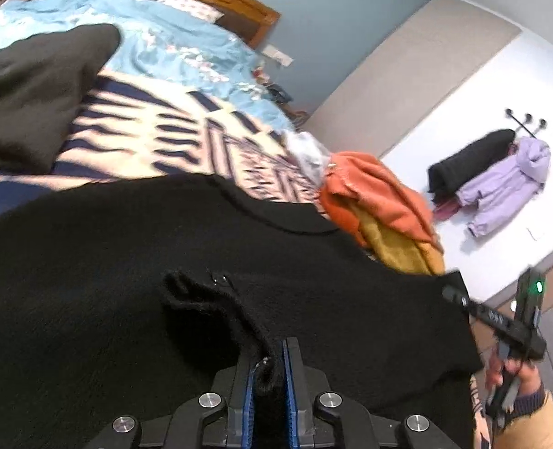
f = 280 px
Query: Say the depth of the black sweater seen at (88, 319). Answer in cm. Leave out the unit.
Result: 10.1
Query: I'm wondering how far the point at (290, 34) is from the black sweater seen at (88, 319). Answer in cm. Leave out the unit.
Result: 222.9
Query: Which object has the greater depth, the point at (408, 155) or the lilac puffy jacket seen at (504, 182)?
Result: point at (408, 155)
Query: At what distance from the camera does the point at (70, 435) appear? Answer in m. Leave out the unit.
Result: 0.067
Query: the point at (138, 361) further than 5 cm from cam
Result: Yes.
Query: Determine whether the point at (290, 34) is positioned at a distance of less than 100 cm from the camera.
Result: No.
